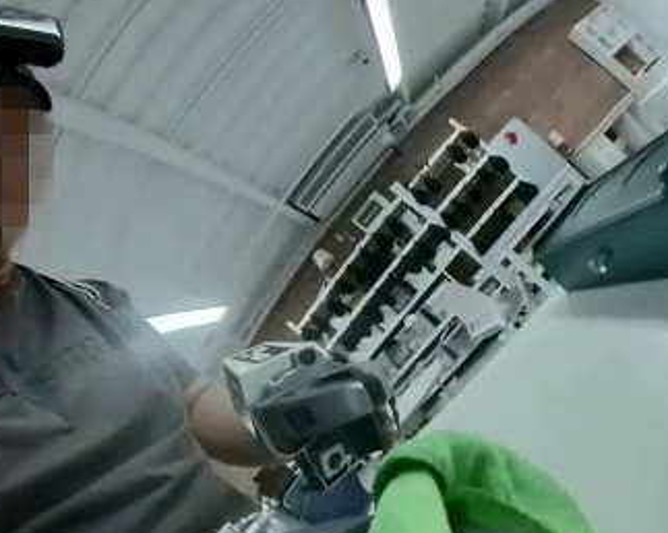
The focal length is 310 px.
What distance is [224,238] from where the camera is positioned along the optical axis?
3423 millimetres

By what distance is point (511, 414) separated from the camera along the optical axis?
0.25m

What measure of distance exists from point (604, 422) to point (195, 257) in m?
3.50

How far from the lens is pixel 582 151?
9.900 ft

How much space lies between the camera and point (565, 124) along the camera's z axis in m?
3.45

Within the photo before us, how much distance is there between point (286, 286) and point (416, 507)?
14.425 ft

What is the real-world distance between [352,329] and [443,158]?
88.01 inches

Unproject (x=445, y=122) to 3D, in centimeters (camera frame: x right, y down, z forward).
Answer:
(135.7, -194.7, 398.1)

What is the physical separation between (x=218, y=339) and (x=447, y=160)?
355.5 cm

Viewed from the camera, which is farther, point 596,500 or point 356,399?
point 356,399

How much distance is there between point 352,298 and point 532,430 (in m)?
3.48

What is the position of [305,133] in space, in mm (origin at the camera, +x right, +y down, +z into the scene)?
(-323, -1383, 3369)

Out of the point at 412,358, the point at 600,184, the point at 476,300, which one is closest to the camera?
the point at 600,184

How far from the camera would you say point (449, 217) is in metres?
3.36

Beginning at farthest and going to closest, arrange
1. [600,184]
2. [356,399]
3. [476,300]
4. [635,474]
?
[476,300], [600,184], [356,399], [635,474]

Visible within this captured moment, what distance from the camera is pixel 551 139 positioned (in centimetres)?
346.3

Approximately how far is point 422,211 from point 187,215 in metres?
2.32

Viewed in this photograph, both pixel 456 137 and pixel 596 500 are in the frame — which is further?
pixel 456 137

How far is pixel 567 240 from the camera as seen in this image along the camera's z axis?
274mm

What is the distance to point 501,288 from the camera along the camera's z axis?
311.2 cm

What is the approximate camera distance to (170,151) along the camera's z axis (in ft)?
7.48

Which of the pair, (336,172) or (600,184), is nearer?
(600,184)

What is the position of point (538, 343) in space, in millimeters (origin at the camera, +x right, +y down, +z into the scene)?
(243, 82, 314)
